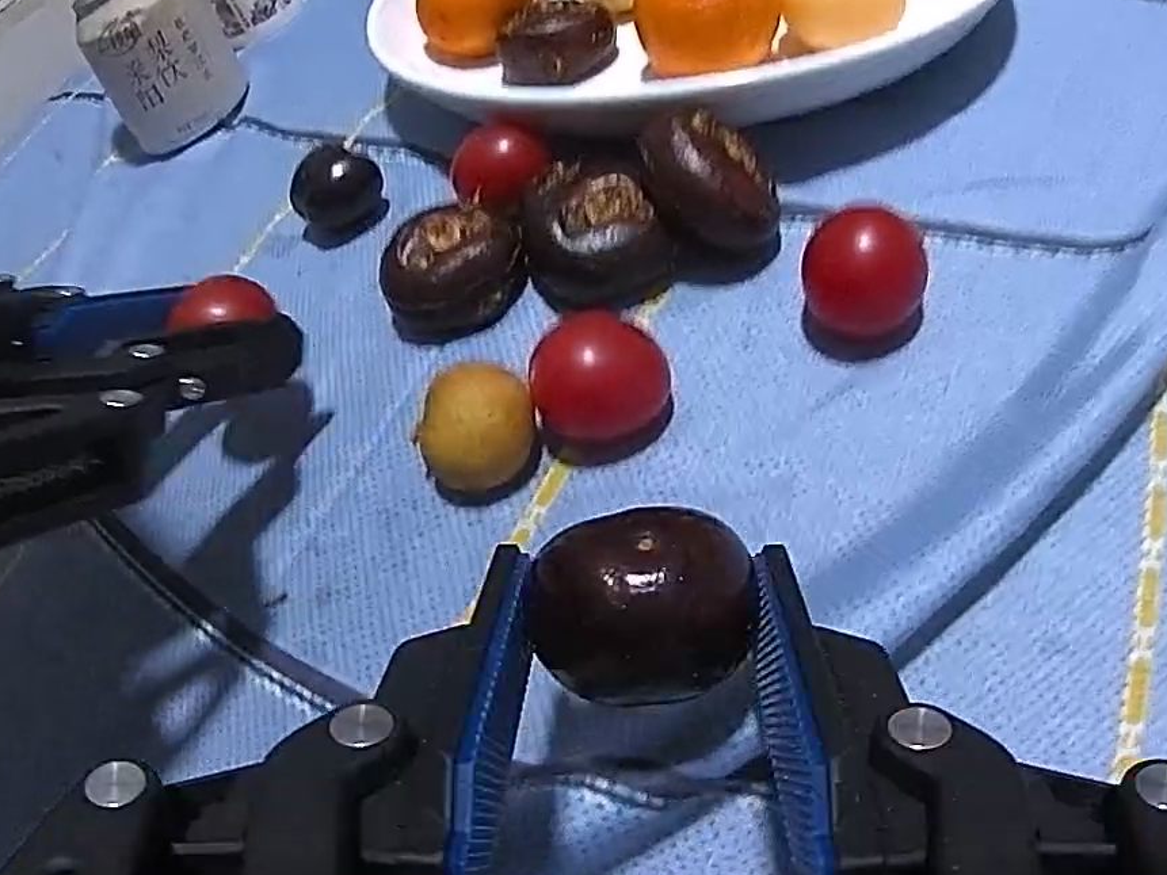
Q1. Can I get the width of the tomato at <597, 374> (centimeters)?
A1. about 3.1 centimeters

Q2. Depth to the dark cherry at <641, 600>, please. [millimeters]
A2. about 101 millimeters

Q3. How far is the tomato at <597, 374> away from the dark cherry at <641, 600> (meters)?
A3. about 0.083 meters

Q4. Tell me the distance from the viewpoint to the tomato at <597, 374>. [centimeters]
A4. about 17.8 centimeters

